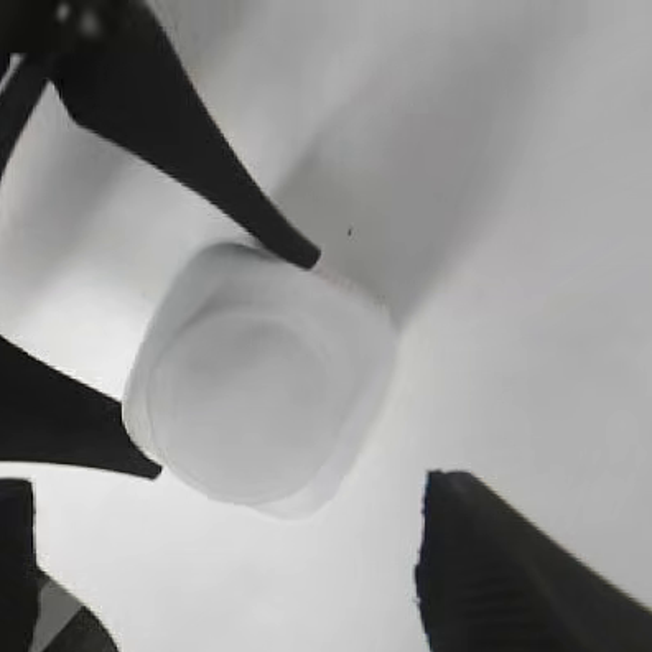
<question>Camera-to-white cap range? Report lengths in cm. Just the number.</question>
<answer>16</answer>
